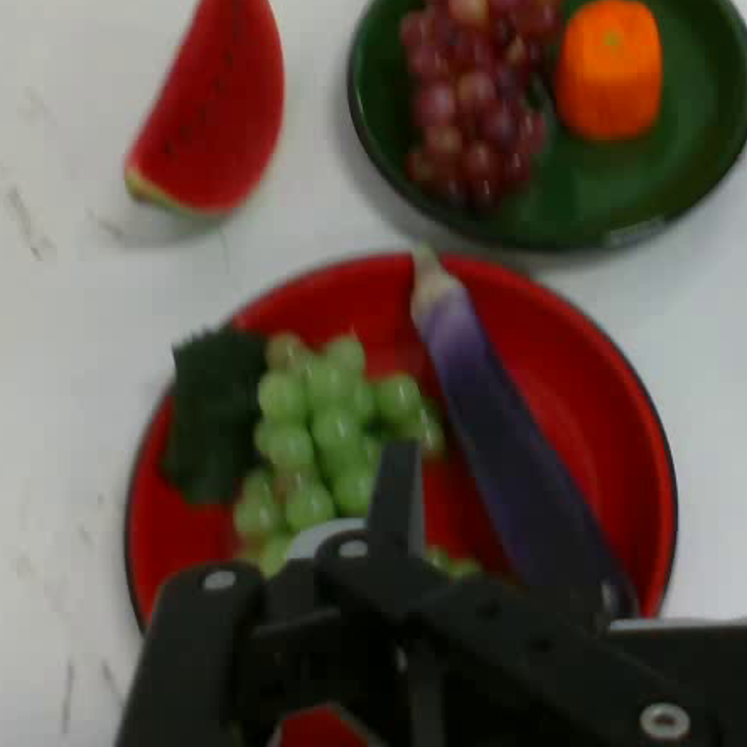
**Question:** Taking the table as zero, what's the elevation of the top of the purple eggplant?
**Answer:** Its top is 4.7 centimeters up.

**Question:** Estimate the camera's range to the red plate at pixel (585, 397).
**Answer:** About 48.9 centimeters.

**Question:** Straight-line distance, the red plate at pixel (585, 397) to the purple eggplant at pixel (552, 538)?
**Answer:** ~8.5 centimeters

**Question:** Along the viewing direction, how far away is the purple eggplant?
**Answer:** Looks like 42.9 centimeters.

